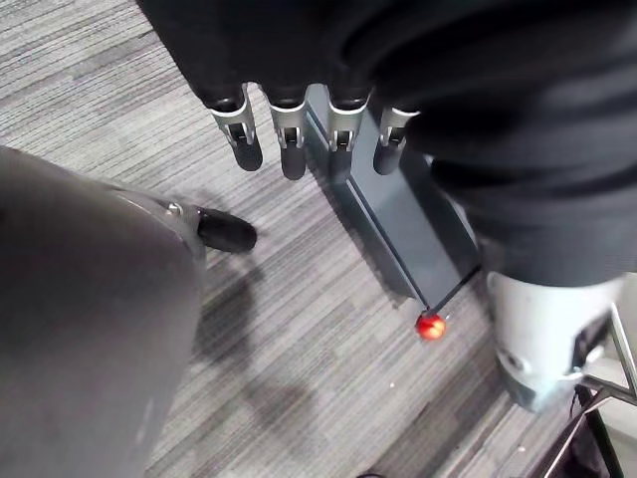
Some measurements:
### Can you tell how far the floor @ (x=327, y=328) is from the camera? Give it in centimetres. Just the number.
64.3

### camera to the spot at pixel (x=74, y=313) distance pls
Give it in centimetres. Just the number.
10.0

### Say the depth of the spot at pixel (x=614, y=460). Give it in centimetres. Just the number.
100.7

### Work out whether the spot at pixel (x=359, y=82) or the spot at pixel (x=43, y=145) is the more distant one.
spot at pixel (x=43, y=145)

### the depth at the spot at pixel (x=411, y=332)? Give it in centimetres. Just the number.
72.1

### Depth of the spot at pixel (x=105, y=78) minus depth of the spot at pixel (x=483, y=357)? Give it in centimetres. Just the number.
-33.2

